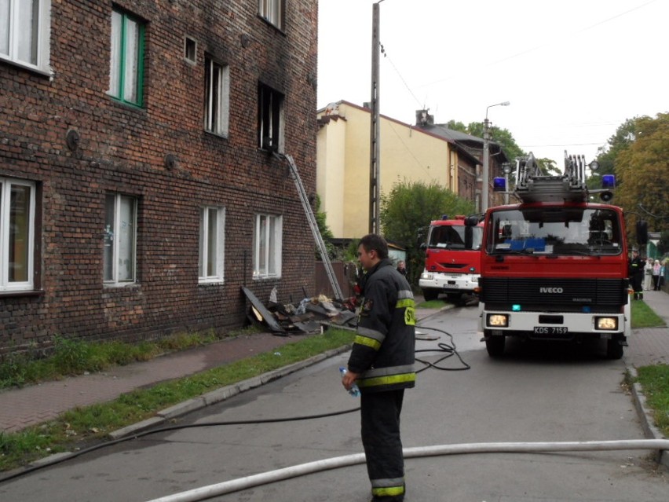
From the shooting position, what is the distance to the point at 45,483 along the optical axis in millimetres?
5977

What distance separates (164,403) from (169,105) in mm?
6544

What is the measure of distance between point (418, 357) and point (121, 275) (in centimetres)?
515

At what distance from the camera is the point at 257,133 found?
680 inches

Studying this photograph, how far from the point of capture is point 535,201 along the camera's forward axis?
40.1 feet

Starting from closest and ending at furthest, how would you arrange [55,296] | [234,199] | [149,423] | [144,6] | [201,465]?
[201,465] < [149,423] < [55,296] < [144,6] < [234,199]

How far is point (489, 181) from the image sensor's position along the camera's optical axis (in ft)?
211

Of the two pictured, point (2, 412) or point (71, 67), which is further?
point (71, 67)

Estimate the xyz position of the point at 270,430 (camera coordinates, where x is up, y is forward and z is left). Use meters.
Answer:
(-1.80, 7.68, 0.64)

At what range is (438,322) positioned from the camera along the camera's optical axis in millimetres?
20125

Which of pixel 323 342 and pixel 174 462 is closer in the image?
pixel 174 462

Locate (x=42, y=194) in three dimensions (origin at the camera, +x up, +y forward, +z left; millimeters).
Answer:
(775, 10477, 3998)

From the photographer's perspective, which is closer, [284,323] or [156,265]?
[156,265]

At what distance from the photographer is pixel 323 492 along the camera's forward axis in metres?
5.50

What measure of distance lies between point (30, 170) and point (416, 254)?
22595 millimetres

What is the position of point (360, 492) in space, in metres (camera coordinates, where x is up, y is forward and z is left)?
(-1.73, 5.48, -0.19)

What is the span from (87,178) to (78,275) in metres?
1.44

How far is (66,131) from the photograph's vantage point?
430 inches

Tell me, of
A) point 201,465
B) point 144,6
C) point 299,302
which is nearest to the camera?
point 201,465

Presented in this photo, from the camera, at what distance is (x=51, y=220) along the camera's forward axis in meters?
10.7

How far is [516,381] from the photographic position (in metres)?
10.4

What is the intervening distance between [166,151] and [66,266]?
3275 millimetres

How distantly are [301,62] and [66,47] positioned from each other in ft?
29.0
